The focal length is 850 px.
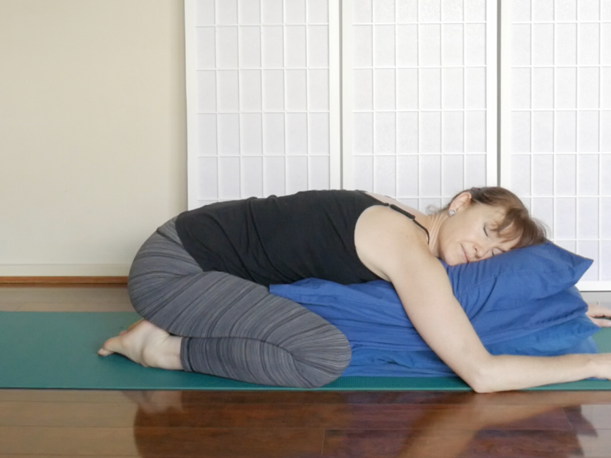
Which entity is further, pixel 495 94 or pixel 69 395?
pixel 495 94

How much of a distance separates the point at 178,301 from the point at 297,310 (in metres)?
0.33

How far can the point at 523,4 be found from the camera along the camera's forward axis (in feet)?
11.9

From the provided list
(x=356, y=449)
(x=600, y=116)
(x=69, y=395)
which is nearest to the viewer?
(x=356, y=449)

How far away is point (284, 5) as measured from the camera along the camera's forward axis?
370cm

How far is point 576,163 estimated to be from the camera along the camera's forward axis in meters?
3.66

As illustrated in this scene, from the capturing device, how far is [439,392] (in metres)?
2.29

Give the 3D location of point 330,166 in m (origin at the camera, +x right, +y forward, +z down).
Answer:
(0.11, 3.73, -0.27)

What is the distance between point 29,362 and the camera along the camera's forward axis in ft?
8.60

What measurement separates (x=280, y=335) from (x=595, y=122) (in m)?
2.02

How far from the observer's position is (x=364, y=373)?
2450 mm

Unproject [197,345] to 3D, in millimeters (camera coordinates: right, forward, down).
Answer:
(-303, 2408, 328)

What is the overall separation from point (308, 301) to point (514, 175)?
5.30 feet

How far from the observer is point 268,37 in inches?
146

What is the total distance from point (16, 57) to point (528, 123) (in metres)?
2.31

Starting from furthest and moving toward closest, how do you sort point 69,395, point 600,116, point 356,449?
point 600,116
point 69,395
point 356,449

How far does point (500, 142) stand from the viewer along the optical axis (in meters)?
3.68

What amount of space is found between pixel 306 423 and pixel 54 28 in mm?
2505

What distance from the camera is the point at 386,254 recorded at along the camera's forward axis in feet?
7.31

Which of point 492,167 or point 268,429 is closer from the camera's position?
point 268,429

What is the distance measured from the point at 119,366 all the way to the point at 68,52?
6.11 ft

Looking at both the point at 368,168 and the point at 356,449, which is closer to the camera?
the point at 356,449

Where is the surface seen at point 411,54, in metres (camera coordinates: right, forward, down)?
(0.46, 3.68, -0.75)
